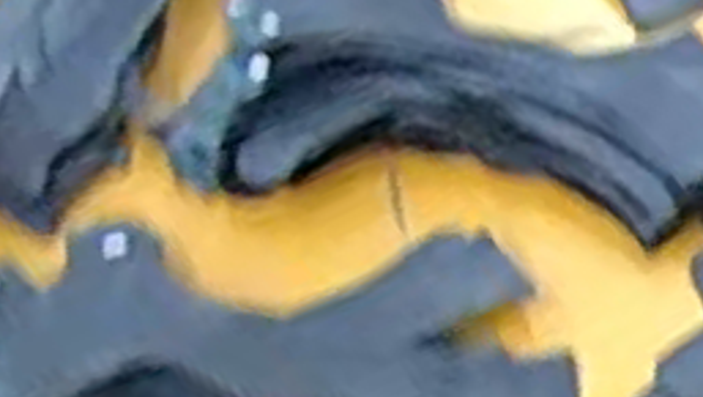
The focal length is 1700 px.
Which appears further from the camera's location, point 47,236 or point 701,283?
point 47,236

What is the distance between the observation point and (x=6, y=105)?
0.638 m

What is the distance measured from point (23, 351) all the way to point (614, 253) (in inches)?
7.75

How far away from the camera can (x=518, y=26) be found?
0.663 metres

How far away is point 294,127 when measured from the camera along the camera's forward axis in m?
0.615

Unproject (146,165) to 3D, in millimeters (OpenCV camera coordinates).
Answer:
(-74, -12, 635)

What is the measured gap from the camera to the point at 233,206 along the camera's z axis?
2.012 feet

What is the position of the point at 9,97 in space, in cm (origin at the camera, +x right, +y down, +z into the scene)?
(-12.4, -3.7, 63.9)

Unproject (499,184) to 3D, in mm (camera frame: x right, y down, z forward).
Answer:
(52, -5, 599)

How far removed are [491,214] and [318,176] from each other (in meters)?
0.066

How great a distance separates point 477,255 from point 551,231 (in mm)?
27

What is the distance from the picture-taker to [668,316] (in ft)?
1.827

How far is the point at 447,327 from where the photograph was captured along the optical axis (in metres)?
0.556

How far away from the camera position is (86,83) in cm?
65.0

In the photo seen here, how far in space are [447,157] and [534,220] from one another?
0.042 meters

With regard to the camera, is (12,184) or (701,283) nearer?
(701,283)

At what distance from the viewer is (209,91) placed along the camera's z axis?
63.5cm

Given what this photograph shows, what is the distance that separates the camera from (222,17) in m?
0.653

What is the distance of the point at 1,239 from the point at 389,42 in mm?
154

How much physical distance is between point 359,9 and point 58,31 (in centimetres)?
11.7
